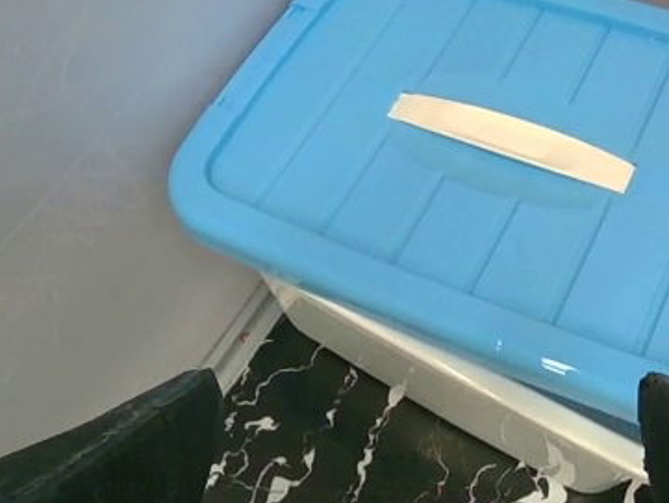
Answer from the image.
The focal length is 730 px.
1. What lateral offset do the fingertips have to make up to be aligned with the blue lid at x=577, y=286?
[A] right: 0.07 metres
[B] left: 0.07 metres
[A]
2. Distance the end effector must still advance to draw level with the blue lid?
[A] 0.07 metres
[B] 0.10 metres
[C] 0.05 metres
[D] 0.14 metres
[D]
